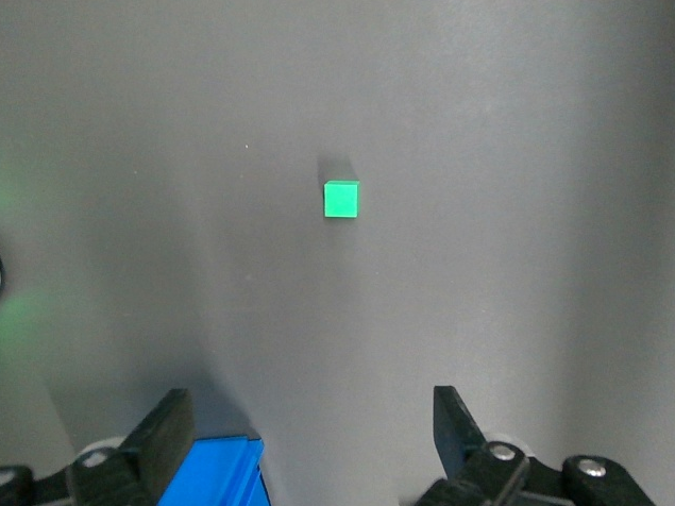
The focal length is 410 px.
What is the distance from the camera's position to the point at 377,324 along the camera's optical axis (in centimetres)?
51.5

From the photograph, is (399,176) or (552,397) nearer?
(399,176)

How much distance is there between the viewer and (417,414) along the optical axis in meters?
0.546

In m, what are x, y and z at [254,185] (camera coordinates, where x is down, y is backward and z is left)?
(-0.079, -0.483, 0.097)

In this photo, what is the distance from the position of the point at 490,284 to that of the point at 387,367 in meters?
0.167

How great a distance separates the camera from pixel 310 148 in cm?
46.2

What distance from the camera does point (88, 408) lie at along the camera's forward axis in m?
0.618

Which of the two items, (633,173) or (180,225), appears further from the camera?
(180,225)

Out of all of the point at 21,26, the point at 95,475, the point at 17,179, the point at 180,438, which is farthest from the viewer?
the point at 17,179

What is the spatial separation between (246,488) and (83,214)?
405mm

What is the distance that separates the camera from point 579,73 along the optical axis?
0.406 meters

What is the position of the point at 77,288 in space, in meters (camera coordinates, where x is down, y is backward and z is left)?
(0.048, -0.556, 0.353)

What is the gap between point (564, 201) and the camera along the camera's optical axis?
0.443 m

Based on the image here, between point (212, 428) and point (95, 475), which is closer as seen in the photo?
point (95, 475)

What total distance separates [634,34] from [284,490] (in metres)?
0.711

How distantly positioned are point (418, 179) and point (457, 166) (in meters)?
0.044

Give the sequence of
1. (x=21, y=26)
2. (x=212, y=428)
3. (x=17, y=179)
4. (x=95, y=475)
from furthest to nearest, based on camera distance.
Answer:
1. (x=212, y=428)
2. (x=17, y=179)
3. (x=21, y=26)
4. (x=95, y=475)

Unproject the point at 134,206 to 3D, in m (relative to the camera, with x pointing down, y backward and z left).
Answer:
(-0.057, -0.510, 0.251)

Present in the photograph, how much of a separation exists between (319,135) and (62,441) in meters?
0.626

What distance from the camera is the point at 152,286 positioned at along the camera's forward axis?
54.0cm

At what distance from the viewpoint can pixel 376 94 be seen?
17.17 inches

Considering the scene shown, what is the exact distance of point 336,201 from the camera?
17.45 inches

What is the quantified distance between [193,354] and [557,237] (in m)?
0.481
